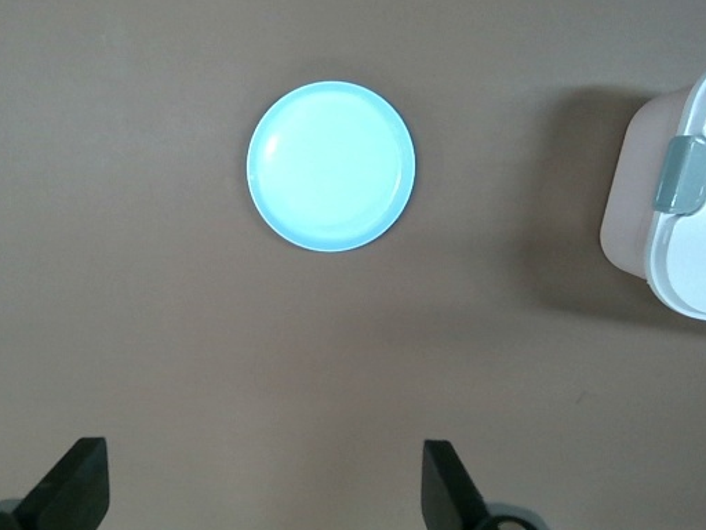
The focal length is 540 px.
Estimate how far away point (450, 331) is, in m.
0.638
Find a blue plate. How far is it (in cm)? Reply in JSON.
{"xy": [331, 167], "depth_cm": 60.2}
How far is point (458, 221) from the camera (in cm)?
61.6
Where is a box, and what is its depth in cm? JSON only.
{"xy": [680, 206], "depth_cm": 45.2}
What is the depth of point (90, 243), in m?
0.631
